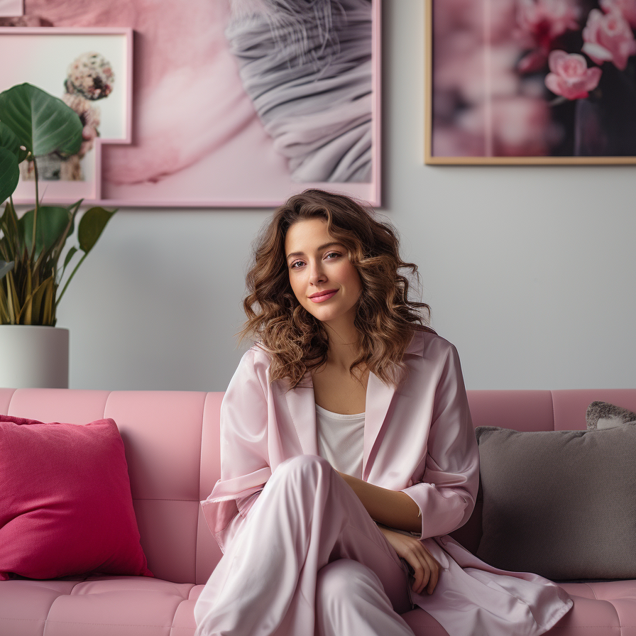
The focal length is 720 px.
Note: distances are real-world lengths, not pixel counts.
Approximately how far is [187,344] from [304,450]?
0.96 m

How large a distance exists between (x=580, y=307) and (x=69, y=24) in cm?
196

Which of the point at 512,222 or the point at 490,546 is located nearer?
the point at 490,546

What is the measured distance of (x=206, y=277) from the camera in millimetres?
2447

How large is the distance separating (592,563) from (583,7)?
1.79 m

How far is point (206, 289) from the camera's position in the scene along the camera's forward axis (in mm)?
2449

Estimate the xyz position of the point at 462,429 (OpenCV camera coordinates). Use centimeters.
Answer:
(32, 25, 160)

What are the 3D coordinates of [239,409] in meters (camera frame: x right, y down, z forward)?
(-0.18, 0.21, 1.63)

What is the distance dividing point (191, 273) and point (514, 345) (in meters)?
1.11

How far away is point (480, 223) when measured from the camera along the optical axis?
244 cm

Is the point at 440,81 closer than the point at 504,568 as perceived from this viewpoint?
No

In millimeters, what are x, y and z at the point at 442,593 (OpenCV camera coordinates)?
(248, 549, 1429)

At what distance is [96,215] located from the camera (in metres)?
2.23

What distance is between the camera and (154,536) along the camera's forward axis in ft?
5.97

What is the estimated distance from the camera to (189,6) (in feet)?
8.02

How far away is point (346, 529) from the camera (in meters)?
1.31

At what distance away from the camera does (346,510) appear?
1.30 meters

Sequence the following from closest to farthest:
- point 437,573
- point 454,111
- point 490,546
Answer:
point 437,573, point 490,546, point 454,111

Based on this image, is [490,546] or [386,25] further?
[386,25]

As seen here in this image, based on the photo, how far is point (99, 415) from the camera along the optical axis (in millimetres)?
1910

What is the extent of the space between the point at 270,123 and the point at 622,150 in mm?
1173

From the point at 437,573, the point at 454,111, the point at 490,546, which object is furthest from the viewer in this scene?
the point at 454,111

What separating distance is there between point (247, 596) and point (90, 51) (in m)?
1.96
